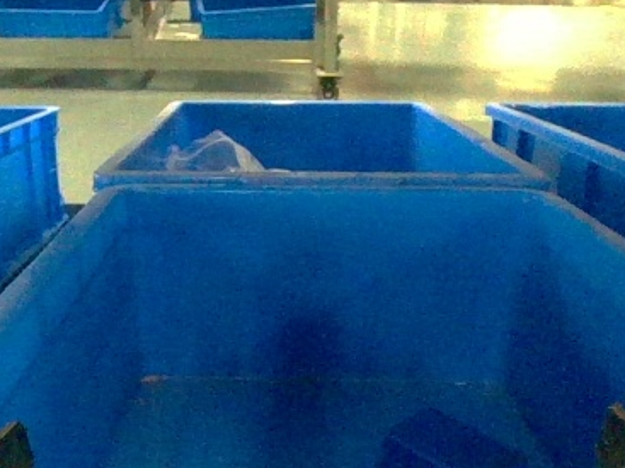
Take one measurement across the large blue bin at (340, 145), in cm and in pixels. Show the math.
Real size: about 33.9 cm
Edges: (128, 145), (493, 145)
Size in pixels = 493 - 128 = 365 px
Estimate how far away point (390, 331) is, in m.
0.525
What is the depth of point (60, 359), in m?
0.352
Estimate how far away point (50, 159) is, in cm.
93.6
